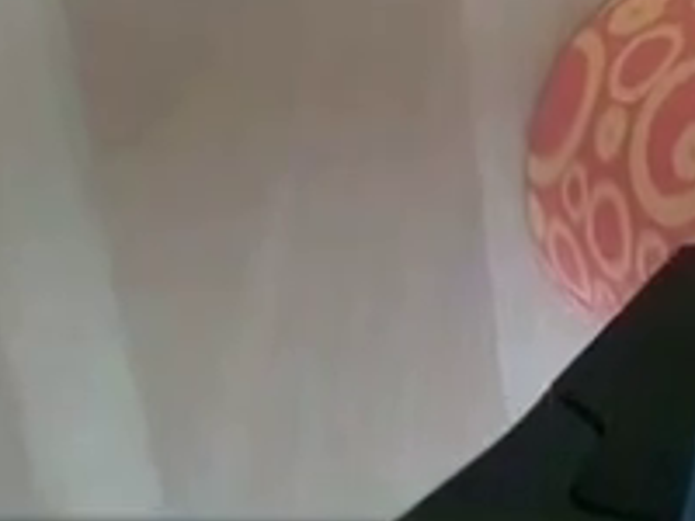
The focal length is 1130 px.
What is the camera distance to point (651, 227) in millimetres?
116

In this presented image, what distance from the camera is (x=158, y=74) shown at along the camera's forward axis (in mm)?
138

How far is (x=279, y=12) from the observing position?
0.139 m

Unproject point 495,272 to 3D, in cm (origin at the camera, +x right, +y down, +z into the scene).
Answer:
(2.1, 0.2, 15.8)

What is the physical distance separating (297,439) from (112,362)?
26mm

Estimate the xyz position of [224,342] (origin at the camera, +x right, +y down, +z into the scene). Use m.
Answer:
(-0.014, 0.010, 0.151)

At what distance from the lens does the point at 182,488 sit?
0.156 metres

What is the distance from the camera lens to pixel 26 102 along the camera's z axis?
13.6cm

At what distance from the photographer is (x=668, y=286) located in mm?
91

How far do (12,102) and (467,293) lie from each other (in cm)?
6.1

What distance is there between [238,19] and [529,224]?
0.048 m

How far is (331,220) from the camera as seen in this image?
14.9 cm

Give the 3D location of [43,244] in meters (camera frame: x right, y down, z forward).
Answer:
(-0.033, -0.002, 0.141)

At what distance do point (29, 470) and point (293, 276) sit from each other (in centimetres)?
3.7

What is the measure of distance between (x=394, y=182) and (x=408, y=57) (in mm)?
17

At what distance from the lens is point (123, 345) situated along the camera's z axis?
0.148m

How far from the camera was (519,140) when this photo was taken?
0.499 ft
